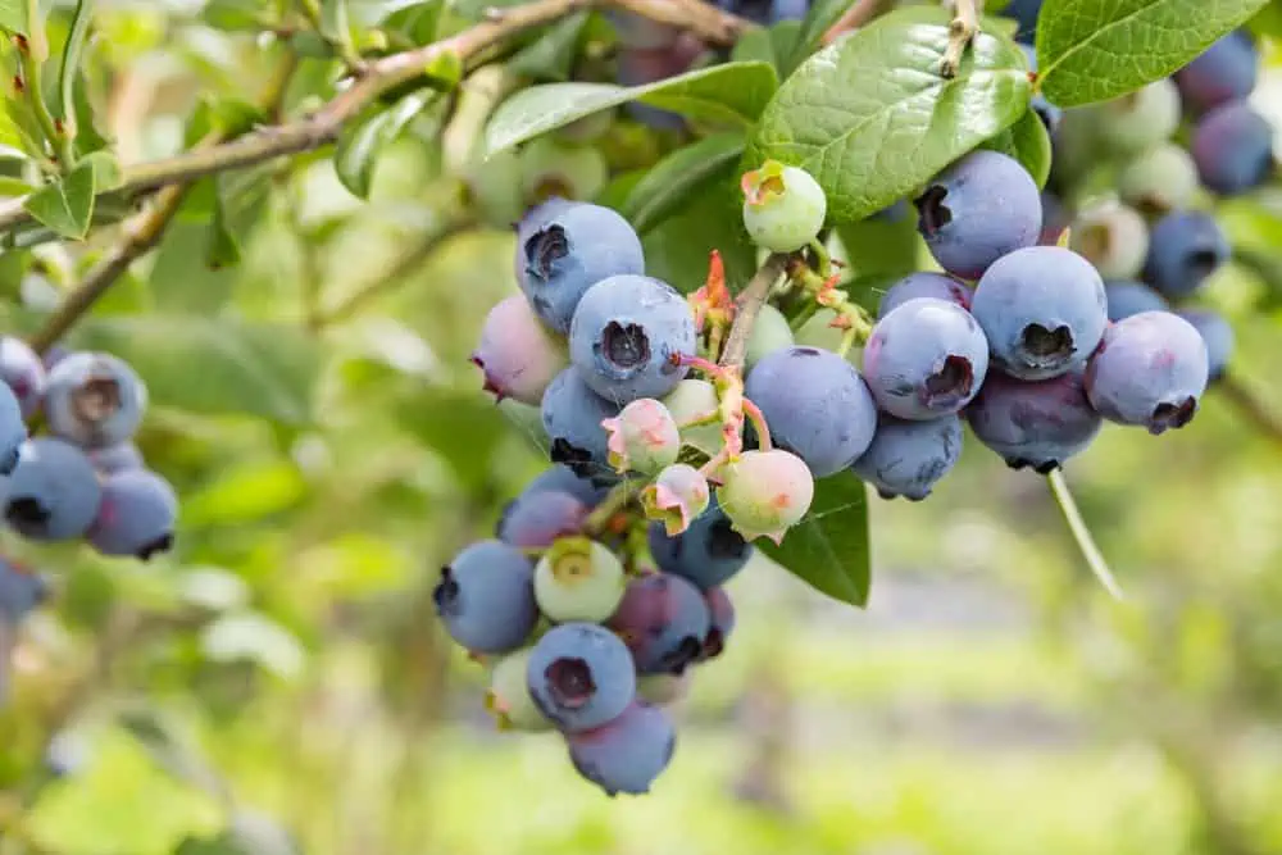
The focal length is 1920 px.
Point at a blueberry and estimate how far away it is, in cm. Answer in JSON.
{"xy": [1040, 312], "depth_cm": 21.1}
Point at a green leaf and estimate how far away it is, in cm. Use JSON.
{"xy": [669, 94], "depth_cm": 24.3}
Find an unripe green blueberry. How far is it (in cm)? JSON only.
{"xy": [578, 581], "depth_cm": 24.1}
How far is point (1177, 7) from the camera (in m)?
0.230
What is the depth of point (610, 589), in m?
0.243
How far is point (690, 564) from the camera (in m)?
0.249
